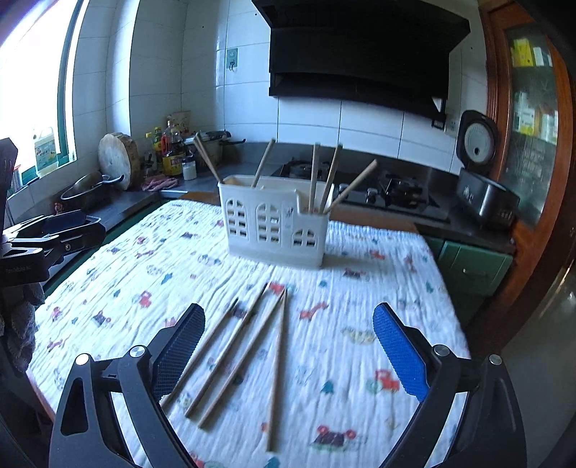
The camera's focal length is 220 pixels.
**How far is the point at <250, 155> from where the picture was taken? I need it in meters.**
1.170 m.

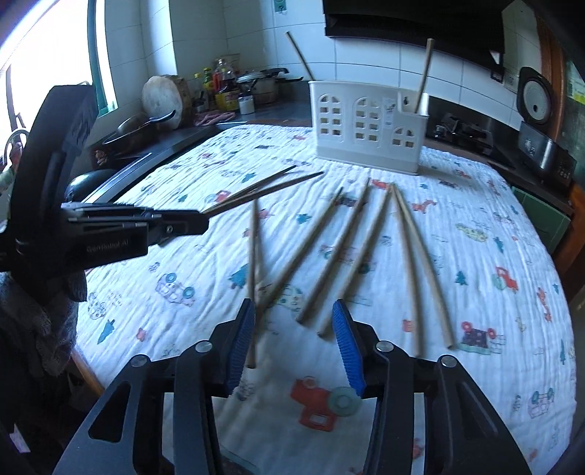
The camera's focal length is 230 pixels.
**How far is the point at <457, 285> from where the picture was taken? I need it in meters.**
0.169 m.

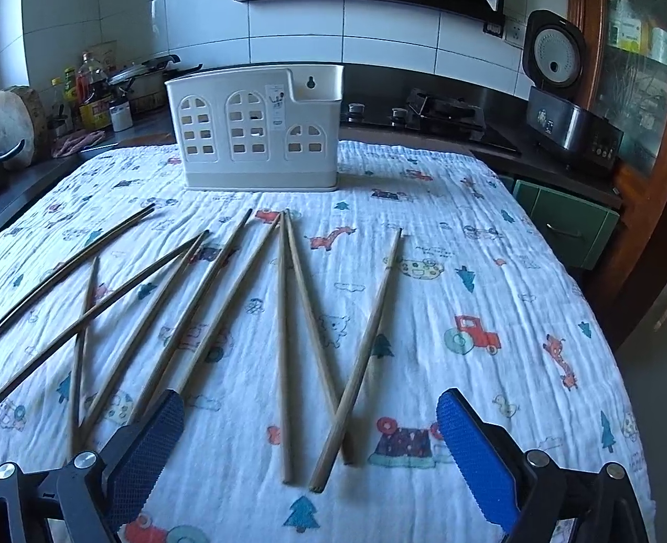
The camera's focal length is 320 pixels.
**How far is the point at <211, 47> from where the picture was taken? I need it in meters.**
0.925 m.

